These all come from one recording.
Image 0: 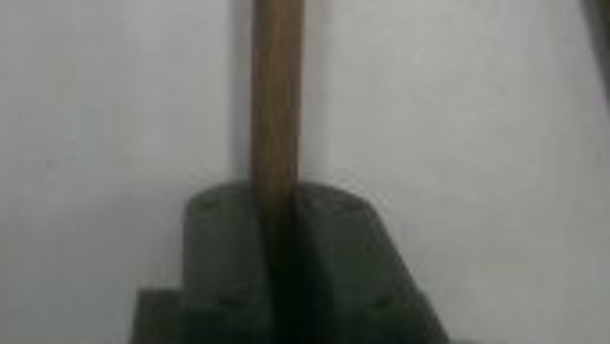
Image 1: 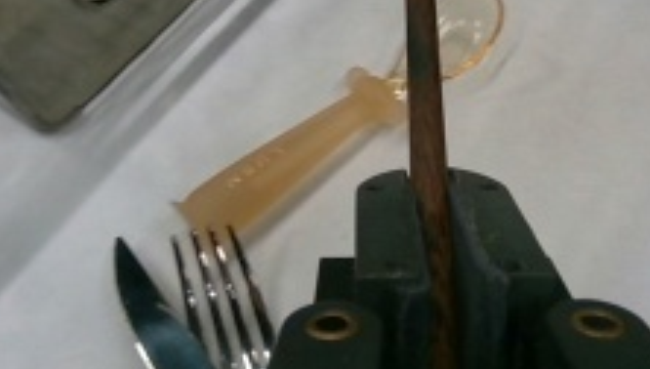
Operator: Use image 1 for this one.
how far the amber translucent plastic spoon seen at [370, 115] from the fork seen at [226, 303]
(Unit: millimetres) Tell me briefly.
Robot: approx 74mm
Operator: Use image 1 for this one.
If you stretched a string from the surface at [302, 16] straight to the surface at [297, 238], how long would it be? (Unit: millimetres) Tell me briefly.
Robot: They're about 90mm apart.
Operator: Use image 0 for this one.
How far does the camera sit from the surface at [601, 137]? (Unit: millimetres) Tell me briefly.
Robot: It's about 118mm away.
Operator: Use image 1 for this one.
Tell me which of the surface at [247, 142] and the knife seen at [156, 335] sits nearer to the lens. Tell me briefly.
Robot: It's the knife seen at [156, 335].
